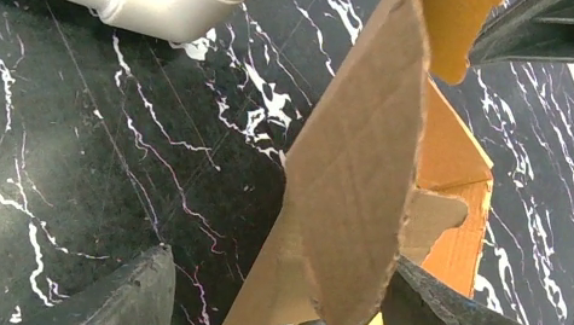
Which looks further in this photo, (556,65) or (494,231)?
(556,65)

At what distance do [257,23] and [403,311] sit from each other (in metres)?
0.208

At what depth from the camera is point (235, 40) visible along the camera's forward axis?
0.275 metres

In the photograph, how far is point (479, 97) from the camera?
1.480ft

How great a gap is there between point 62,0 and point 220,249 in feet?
0.404

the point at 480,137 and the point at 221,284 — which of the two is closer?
the point at 221,284

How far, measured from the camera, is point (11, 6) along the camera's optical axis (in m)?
0.201

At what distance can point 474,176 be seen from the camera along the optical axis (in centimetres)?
32.8

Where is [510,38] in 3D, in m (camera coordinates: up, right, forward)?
(0.056, 0.101, 0.239)

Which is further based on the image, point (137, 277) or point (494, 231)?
point (494, 231)

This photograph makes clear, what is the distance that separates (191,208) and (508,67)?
0.399 m

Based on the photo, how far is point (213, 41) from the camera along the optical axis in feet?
0.871

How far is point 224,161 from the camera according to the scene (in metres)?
0.249

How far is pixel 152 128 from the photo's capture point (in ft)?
0.746

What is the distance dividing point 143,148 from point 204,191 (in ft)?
0.111

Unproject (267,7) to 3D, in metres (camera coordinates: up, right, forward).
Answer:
(0.086, -0.011, 0.299)

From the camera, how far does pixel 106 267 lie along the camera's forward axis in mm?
196

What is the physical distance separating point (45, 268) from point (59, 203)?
25 mm

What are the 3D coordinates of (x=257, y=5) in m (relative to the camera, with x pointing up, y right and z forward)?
(0.086, -0.016, 0.295)

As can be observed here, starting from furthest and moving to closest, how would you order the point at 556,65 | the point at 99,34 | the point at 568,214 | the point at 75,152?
the point at 556,65 → the point at 568,214 → the point at 99,34 → the point at 75,152

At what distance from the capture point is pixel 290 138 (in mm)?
282

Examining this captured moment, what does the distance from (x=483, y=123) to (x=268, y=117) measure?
242 millimetres

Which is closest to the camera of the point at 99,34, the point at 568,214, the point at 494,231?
the point at 99,34
